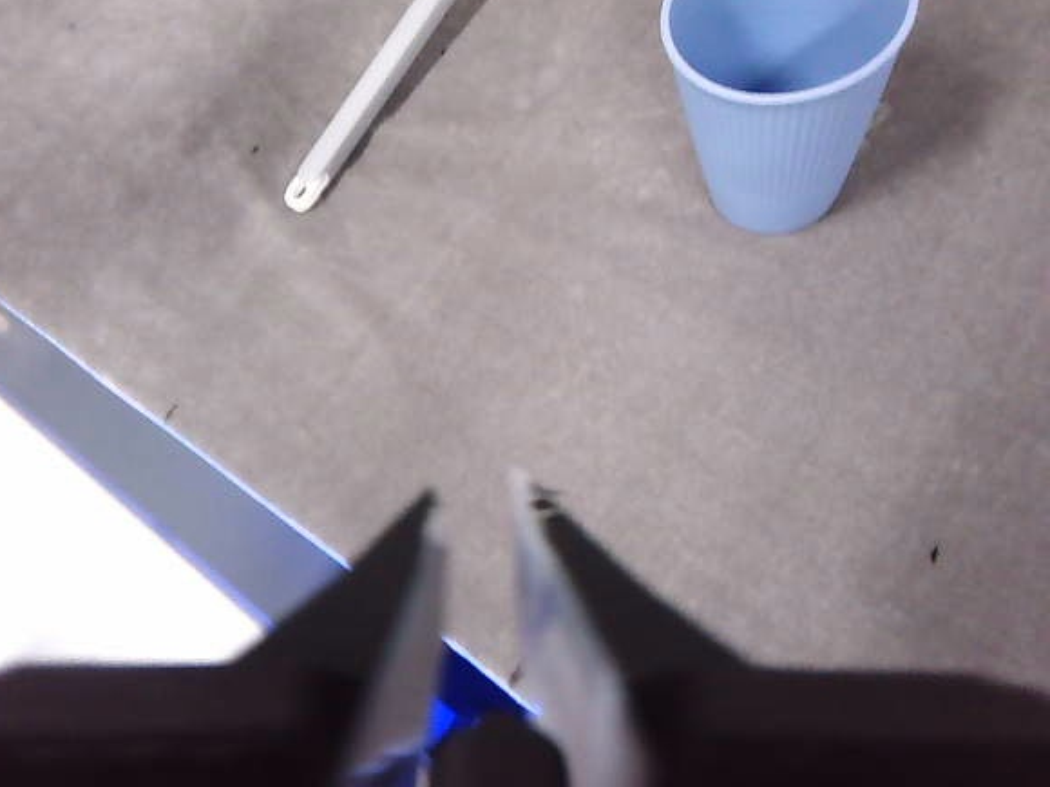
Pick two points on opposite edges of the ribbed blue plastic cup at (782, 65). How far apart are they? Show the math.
Actual size ≈ 8.0 cm
Opposite edges: (660, 13), (877, 106)
Size in the image = √((877 − 660)² + (106 − 13)²) = 236 px
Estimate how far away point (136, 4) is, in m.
0.549
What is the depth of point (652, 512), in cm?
33.5
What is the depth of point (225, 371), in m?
0.418
